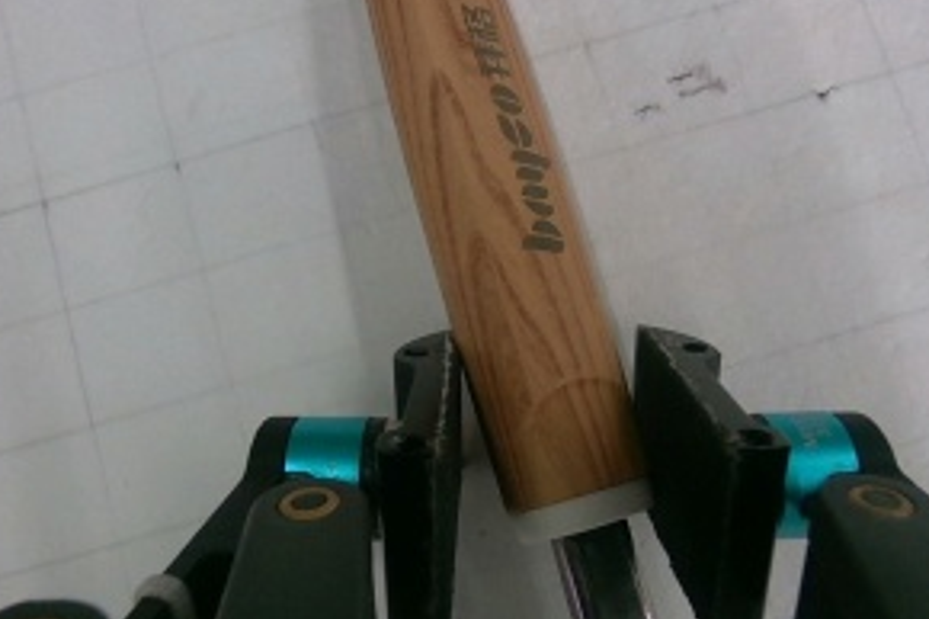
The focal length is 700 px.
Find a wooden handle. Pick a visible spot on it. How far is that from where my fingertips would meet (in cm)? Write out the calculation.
Where the fingertips would meet: pixel (531, 402), depth ≈ 11.2 cm
Wooden handle: pixel (488, 178), depth ≈ 9.3 cm
Forward = object depth − fingertip depth = 9.3 − 11.2 = -1.9 cm
Right of the fingertips ≈ -0.7 cm
Down from the fingertips ≈ -3.1 cm
Straight-line distance = √(forward² + right² + down²) = √((-1.9)² + (-0.7)² + (-3.1)²) = 3.7 cm
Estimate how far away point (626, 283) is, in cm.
11.4
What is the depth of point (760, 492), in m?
0.063
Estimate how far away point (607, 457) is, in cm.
8.7
